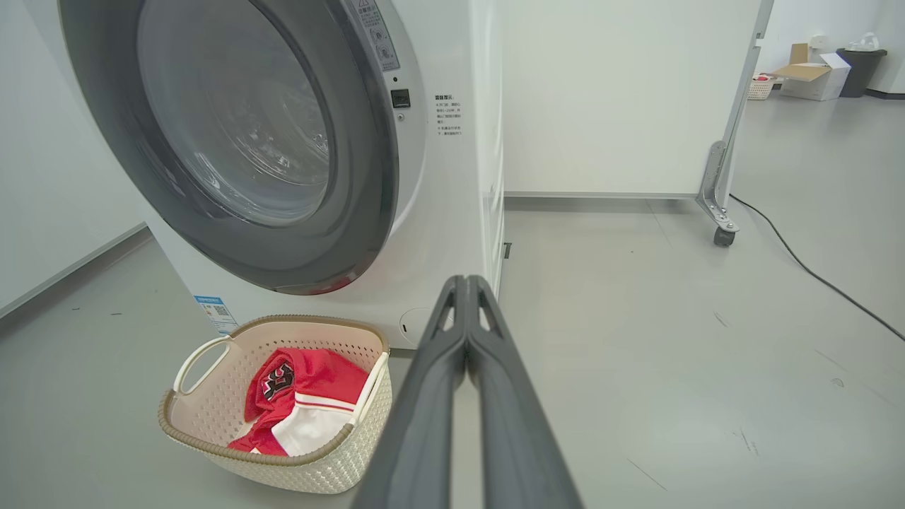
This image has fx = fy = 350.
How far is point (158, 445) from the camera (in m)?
0.59
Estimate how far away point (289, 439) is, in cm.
49.5
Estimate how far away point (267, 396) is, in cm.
57.4
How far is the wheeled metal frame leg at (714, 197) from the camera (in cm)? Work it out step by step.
True span ≈ 25.9 cm
Edges: (709, 154), (721, 245)
Span in the image = √((721 − 709)² + (245 − 154)²) = 92 px
Depth = focal length × true span / span in the image = 350 × 25.9 / 92 = 98.5 cm
